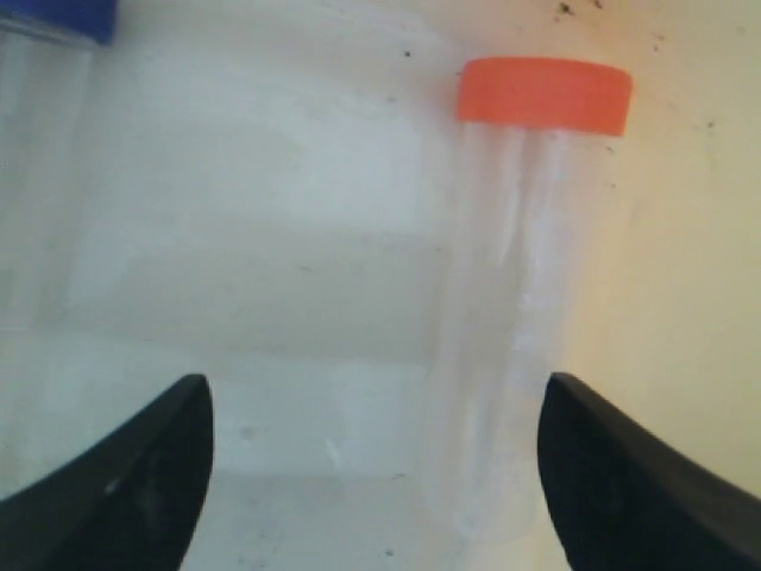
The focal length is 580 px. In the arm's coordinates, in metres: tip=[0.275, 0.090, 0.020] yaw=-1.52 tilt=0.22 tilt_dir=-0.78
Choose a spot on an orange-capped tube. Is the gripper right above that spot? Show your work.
Orange-capped tube: at (515, 297)
Where the gripper would land: (358, 368)
Gap right in the picture ≈ 0.039 m
Gap up in the picture ≈ 0.017 m
Picture right, in the arm's axes = (cos(yaw), sin(yaw)) = (cos(-1.52), sin(-1.52)) = (0.051, -0.999)
Picture up, in the arm's axes = (-sin(yaw), cos(yaw)) = (0.999, 0.051)
Move = gap right * picture right + gap up * picture up = 0.039 * (0.051, -0.999) + 0.017 * (0.999, 0.051) = (0.019, -0.038) m
Target = tip + move = (0.275, 0.090) + (0.019, -0.038) = (0.294, 0.052) m
Distance to move = sqrt(0.019^2 + (-0.038)^2) = 0.042 m
Lined up (within 0.02 m)? 0.042 >= 0.02, so no
